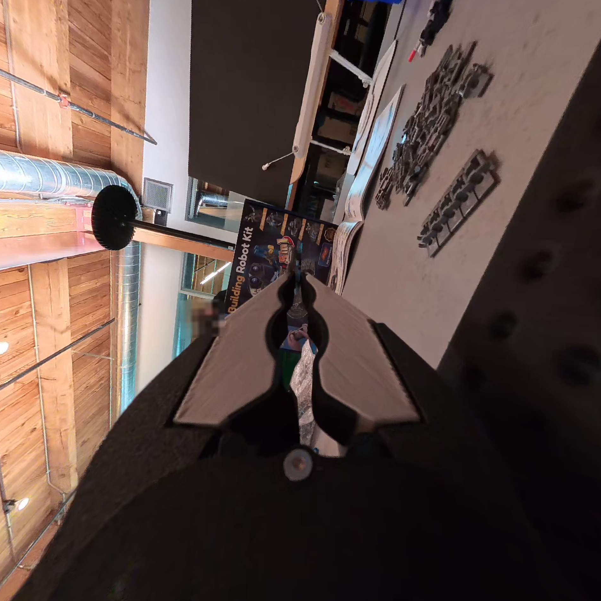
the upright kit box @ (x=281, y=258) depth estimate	58.8 centimeters.
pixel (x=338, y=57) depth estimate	49.0 centimeters.
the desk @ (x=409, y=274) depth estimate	20.9 centimeters.
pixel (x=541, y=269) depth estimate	8.1 centimeters.
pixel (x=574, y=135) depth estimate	8.1 centimeters.
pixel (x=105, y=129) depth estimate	334.2 centimeters.
